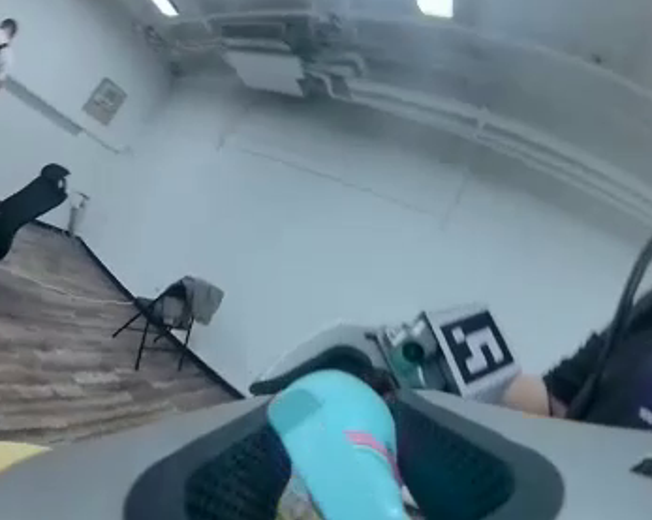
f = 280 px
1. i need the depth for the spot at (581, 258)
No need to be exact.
2.0 m
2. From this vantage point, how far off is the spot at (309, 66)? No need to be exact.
2.6 m
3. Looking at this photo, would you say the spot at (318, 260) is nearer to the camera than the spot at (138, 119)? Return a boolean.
true
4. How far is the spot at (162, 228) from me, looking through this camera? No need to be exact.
3.4 m
